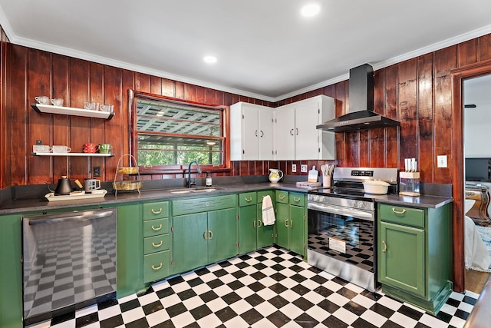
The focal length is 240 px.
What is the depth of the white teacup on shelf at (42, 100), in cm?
215.8
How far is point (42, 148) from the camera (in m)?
2.184
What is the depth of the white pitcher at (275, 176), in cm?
386.9
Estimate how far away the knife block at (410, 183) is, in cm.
238.3
